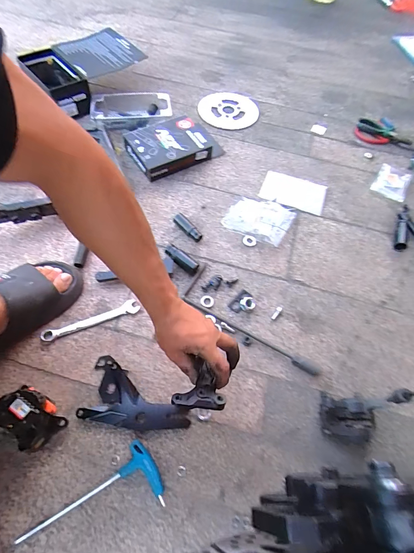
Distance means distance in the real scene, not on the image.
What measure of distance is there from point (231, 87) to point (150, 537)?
3.522ft

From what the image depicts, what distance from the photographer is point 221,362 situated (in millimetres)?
392

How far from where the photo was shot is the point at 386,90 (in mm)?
1017

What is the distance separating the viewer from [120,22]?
3.359 feet

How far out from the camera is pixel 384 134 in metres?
0.87

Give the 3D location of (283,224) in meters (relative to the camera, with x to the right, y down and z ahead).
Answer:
(0.172, -0.117, 0.680)

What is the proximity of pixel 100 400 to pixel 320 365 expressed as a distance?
0.38 meters

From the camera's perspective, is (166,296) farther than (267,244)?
No

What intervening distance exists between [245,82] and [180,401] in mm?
956

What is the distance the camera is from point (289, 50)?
1.11 meters

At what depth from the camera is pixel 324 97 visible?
970 millimetres

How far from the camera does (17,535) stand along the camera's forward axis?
0.40 metres

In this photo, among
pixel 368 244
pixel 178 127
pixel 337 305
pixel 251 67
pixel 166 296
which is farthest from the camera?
pixel 251 67

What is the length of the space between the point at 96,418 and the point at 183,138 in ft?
2.10

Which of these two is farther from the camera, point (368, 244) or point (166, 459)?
point (368, 244)

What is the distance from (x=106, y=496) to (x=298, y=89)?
3.797 feet

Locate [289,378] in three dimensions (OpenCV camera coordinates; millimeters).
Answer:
(145, 180, 532)

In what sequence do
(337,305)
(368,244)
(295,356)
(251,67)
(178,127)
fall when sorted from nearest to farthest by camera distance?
1. (295,356)
2. (337,305)
3. (368,244)
4. (178,127)
5. (251,67)

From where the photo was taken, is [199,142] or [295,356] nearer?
[295,356]

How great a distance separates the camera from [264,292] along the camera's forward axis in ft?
2.01

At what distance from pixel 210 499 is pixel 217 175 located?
2.150 feet

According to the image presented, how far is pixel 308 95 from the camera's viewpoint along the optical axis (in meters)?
0.97

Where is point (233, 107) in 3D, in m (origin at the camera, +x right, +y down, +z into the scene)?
(0.077, -0.493, 0.882)
